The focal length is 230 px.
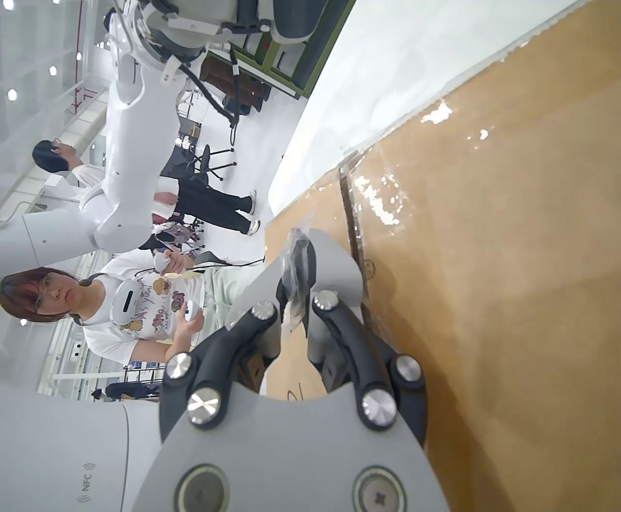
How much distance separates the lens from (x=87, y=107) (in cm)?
466.6

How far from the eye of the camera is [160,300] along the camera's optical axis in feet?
2.952

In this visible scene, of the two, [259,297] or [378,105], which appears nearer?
[259,297]

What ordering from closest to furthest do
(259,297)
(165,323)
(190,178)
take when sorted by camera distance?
(259,297) < (165,323) < (190,178)

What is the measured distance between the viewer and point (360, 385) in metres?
0.062

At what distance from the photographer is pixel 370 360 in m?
0.067

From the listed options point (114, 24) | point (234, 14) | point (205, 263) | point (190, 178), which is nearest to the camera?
point (234, 14)

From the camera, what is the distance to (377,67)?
0.337m

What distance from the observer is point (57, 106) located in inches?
167.65

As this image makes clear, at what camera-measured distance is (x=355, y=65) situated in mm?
380

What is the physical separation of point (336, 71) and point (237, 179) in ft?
8.838

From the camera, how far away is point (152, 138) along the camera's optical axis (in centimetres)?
30.6

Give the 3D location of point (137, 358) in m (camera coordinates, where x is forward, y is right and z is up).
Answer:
(0.899, -0.668, -0.453)

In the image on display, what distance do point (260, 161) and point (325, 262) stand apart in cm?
246.2

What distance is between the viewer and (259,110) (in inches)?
99.62

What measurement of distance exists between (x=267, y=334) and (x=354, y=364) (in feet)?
0.102

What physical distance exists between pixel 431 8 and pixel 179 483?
18.38 inches

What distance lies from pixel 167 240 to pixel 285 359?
402.1 centimetres

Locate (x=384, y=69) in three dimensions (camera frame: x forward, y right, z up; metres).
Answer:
(0.325, 0.123, 0.263)

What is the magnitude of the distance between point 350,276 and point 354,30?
0.509m

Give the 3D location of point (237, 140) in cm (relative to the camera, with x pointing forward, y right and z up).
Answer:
(309.6, -88.2, 144.0)

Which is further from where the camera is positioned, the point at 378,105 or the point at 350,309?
the point at 378,105

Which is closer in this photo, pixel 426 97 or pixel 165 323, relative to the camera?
pixel 426 97
